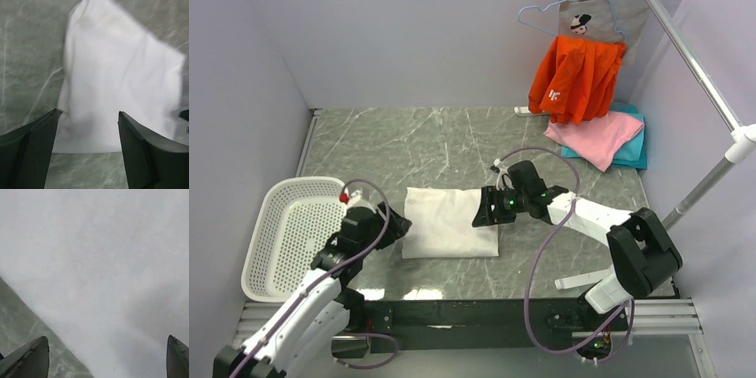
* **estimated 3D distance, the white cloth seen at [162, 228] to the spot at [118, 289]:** 1.5 inches
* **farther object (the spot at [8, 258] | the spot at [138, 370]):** the spot at [8, 258]
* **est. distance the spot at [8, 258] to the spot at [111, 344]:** 4.0 inches
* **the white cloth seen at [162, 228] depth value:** 6.3 inches
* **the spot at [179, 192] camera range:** 6.0 inches
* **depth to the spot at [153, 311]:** 6.4 inches
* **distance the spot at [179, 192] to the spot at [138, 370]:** 3.5 inches
